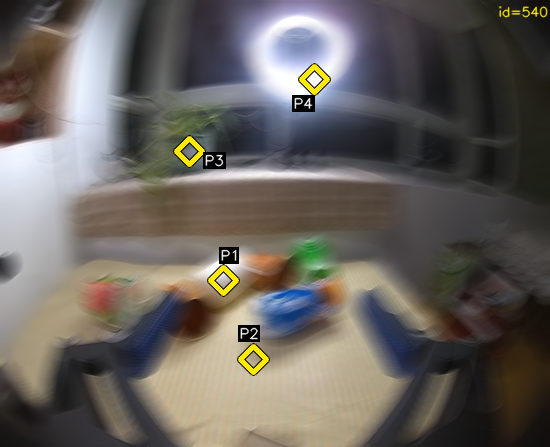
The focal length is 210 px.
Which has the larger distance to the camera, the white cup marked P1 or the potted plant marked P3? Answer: The potted plant.
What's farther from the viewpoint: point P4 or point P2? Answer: Point P4.
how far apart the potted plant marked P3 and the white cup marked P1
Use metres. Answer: 0.397 metres.
